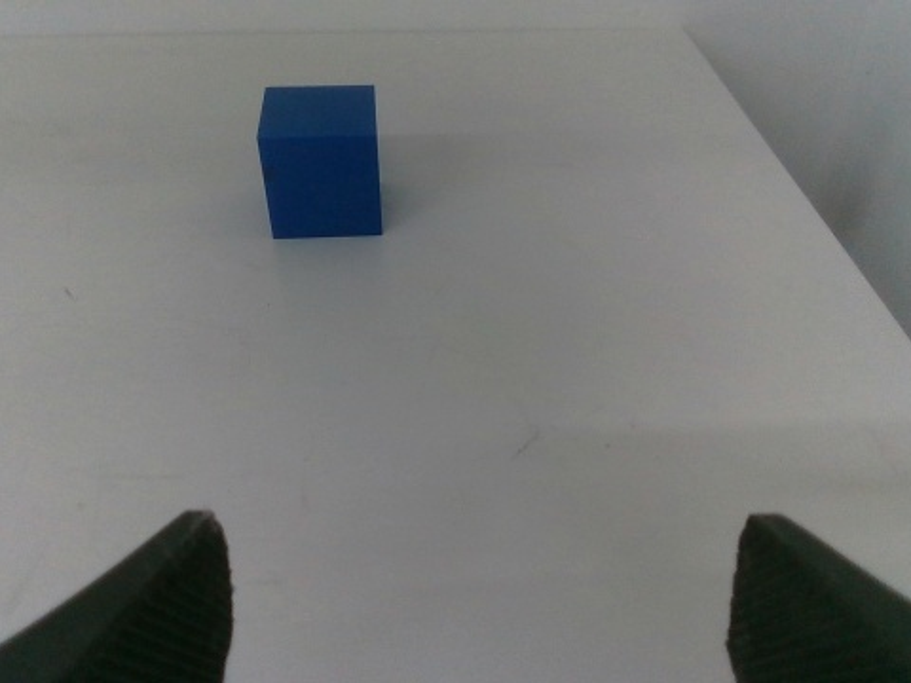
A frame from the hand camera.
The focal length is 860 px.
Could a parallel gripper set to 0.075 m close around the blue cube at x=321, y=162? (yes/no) yes
